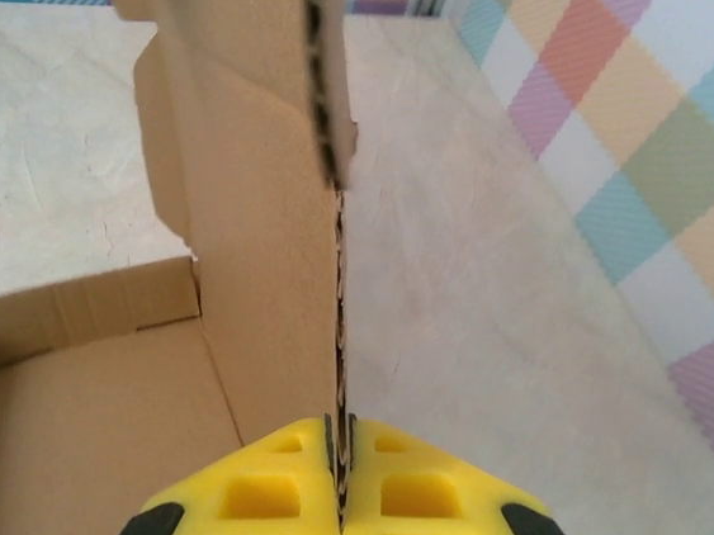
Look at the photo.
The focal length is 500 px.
**What's the range from the camera to the spot at pixel (431,48) in millimetres? Tell me briefly.**
Depth: 682 millimeters.

**Which of the two, the spot at pixel (1,284) or the spot at pixel (634,116), is further from the camera? Tell me briefly.**
The spot at pixel (634,116).

**Estimate how far the spot at pixel (1,284) lies from the spot at pixel (676,288) in the physical scene. Answer in millimetres. Tell me briefly.**
They're about 561 millimeters apart.

**Would the spot at pixel (357,166) be farther from the viewpoint than the spot at pixel (43,294)? Answer yes or no.**
Yes.

**Estimate the distance between the camera and the spot at pixel (676,288). Answer in millimetres. Tell me briefly.**
Somewhere near 447 millimeters.

**Compute the depth of the spot at pixel (129,108) in camera coordinates. Answer in millimetres. Tell me briefly.**
Roughly 504 millimeters.

**What is the direct line distance between the spot at pixel (129,108) and the spot at pixel (357,166) in millimetres? Tell me briefly.**
Close to 244 millimeters.

